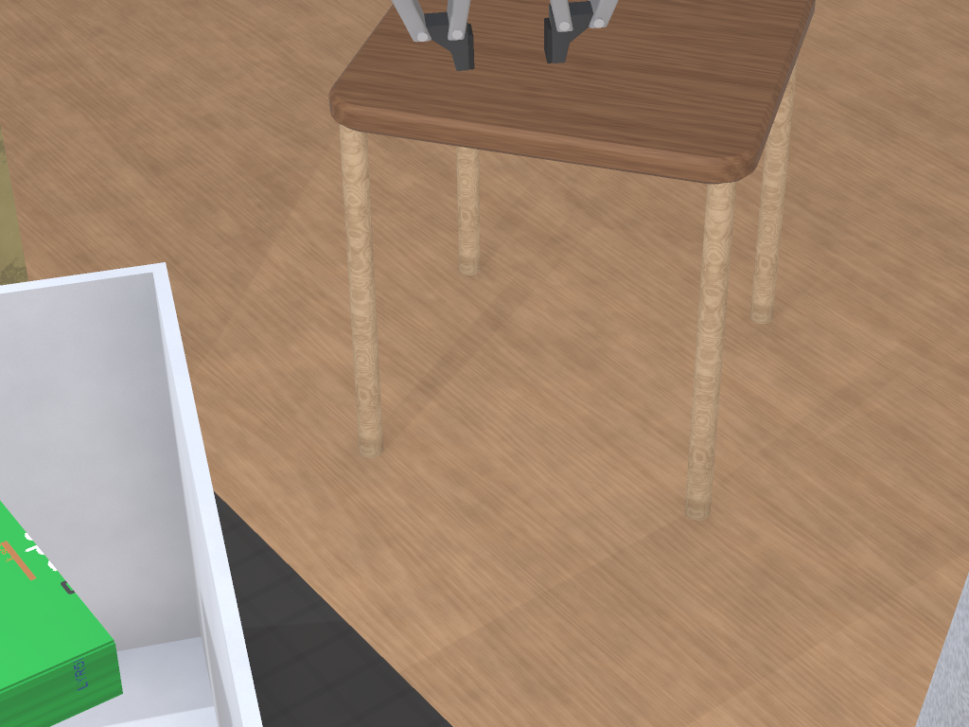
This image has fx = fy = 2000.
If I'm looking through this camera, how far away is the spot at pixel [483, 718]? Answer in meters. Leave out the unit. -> 1.953
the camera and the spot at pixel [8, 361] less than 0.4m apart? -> No.
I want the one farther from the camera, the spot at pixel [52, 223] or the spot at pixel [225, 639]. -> spot at pixel [52, 223]
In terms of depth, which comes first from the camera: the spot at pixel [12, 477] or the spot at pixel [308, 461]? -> spot at pixel [12, 477]
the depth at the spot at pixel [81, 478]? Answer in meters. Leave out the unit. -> 0.904
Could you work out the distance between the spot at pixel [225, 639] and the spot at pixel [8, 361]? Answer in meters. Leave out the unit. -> 0.237
